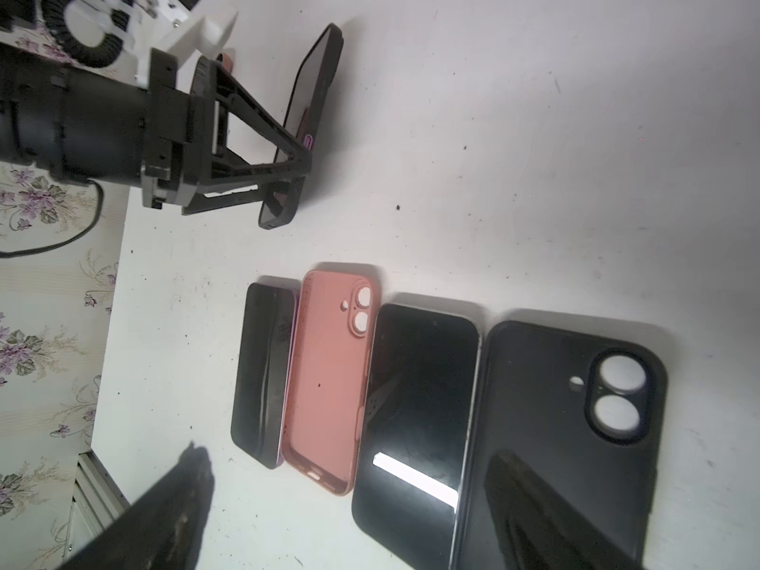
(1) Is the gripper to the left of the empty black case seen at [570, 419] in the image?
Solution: Yes
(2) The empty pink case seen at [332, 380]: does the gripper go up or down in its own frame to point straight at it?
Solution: To aim directly at the empty pink case seen at [332, 380], the end effector must shift, in its own frame, down.
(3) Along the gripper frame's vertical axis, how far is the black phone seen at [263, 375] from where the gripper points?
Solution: In the gripper's own frame, the vertical correction needed to align with the black phone seen at [263, 375] is 11.4 cm down.
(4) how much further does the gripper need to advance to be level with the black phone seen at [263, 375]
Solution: The black phone seen at [263, 375] is 16.2 cm ahead.
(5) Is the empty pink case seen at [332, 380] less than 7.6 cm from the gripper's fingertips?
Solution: No
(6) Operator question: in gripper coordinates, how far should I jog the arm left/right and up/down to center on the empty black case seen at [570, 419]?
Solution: The alignment correction needed for the empty black case seen at [570, 419] in the tool frame is 11.2 cm to the right and 4.0 cm down.
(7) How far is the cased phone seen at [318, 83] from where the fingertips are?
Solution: It measures 25.1 cm.
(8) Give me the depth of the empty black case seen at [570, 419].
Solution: 15.8 cm or so.
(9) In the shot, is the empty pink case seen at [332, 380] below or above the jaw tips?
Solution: The empty pink case seen at [332, 380] appears above the jaw tips in the shot.
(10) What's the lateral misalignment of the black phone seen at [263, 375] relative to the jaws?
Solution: Roughly 7.3 cm to the left.
